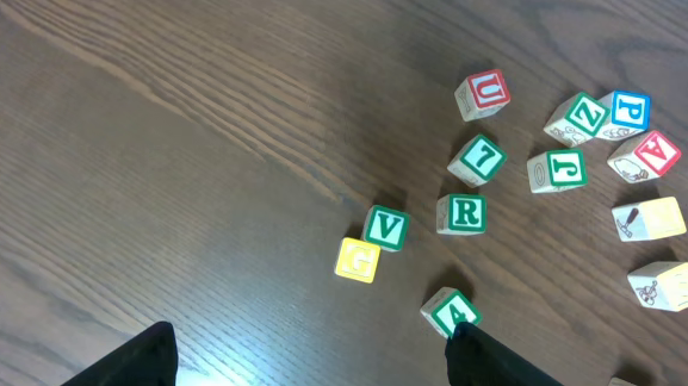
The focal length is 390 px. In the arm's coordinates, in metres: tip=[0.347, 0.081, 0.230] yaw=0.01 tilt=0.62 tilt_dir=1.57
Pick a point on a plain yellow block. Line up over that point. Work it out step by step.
Plain yellow block: at (360, 253)
Going straight down, the gripper lands at: (304, 291)
Gap right in the image ≈ 0.043 m
Gap up in the image ≈ 0.032 m
Image right, in the arm's axes = (cos(yaw), sin(yaw)) = (cos(0.01), sin(0.01)) = (1.000, 0.010)
Image up, in the arm's axes = (-sin(yaw), cos(yaw)) = (-0.010, 1.000)
Move = gap right * image right + gap up * image up = 0.043 * (1.000, 0.010) + 0.032 * (-0.010, 1.000) = (0.043, 0.032) m
Target = tip + move = (0.347, 0.081) + (0.043, 0.032) = (0.390, 0.113) m
Length of the move = sqrt(0.043^2 + 0.032^2) = 0.054 m
Already lined up (within 0.02 m)? 0.054 >= 0.02, so no
